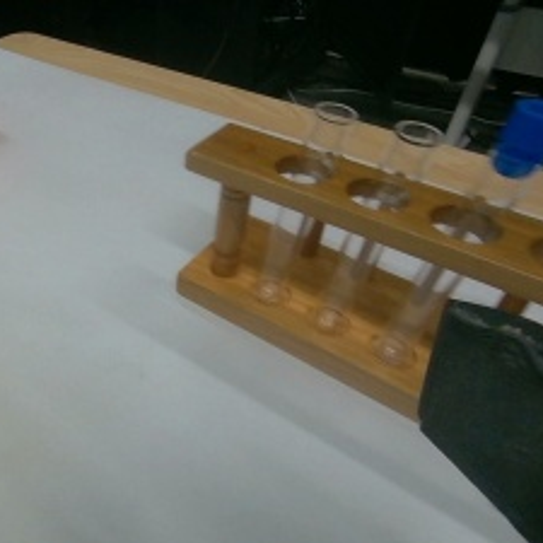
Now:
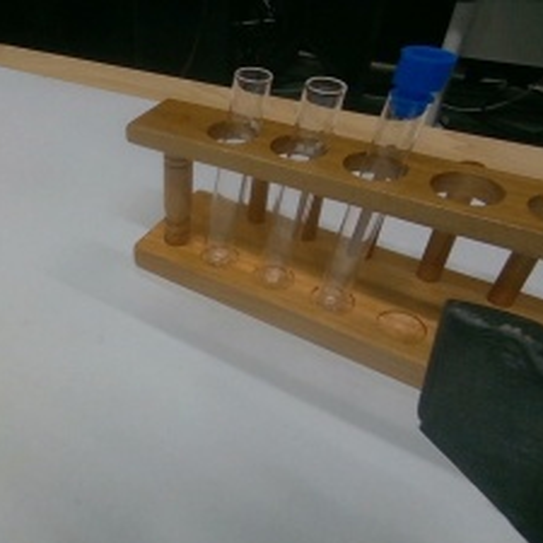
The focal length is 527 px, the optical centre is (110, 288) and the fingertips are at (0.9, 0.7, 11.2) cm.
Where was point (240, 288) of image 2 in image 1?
[290, 330]
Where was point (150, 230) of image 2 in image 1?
[195, 257]
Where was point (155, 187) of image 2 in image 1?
[202, 208]
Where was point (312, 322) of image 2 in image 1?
[368, 374]
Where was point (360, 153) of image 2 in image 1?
[449, 206]
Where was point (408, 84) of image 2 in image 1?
[520, 142]
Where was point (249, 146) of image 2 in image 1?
[323, 187]
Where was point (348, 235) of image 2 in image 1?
[418, 283]
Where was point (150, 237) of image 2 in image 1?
[195, 266]
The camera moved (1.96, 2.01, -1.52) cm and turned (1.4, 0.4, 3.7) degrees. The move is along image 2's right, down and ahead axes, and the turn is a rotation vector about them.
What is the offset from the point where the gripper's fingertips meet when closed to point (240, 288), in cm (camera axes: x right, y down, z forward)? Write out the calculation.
Match in image 1: (290, 330)
Lens distortion: small
Without the rotation = (290, 330) rotated by (-1.4, -0.4, -3.7) degrees = (289, 331)
Parallax in x = 289 − 240 = 49 px
Pixels from centre = 289 − 110 = 179 px
Depth = (focal length × move right − pixels from centre × move ahead) / parallax = (527 × 1.96 − 179 × (-1.52)) / 49 = (1032.92 − (-272.08)) / 49 = 1305 / 49 = 26.6 cm
Right of the camera = (x − centre x) × depth / focal length = (240 − 110) × 26.6 / 527 = 6.6 cm
Down from the camera = (y − centre y) × depth / focal length = (288 − 288) × 26.6 / 527 = 0.0 cm
Offset = (right, down, depth) − fingertips = (6.6, 0.0, 26.6) − (0.9, 0.7, 11.2) = (5.7, -0.7, 15.4) cm
Would the fingertips close on that exact spot? no
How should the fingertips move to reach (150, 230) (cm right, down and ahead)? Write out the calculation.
Match in image 1: (195, 257)
Lens distortion: small
Without the rotation = (195, 257) rotated by (-1.4, -0.4, -3.7) degrees = (189, 265)
Parallax in x = 189 − 150 = 39 px
Pixels from centre = 189 − 110 = 79 px
Depth = (focal length × move right − pixels from centre × move ahead) / parallax = (527 × 1.96 − 79 × (-1.52)) / 39 = (1032.92 − (-120.08)) / 39 = 1153 / 39 = 29.6 cm
Right of the camera = (x − centre x) × depth / focal length = (150 − 110) × 29.6 / 527 = 2.2 cm
Down from the camera = (y − centre y) × depth / focal length = (230 − 288) × 29.6 / 527 = -3.3 cm
Offset = (right, down, depth) − fingertips = (2.2, -3.3, 29.6) − (0.9, 0.7, 11.2) = (1.3, -4.0, 18.4) cm
Would the fingertips close on that exact spot? no
